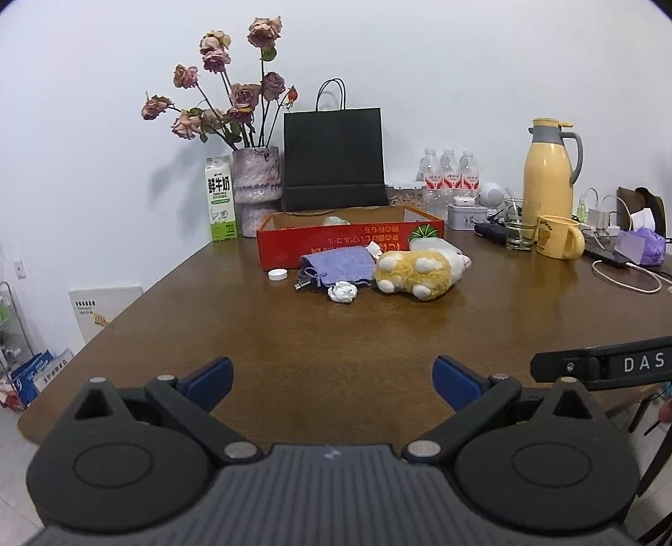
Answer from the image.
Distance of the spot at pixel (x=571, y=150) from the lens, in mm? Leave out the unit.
812

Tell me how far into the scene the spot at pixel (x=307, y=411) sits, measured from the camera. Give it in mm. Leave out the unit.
220

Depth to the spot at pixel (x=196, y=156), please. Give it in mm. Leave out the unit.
840

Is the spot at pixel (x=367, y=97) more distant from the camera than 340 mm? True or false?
True

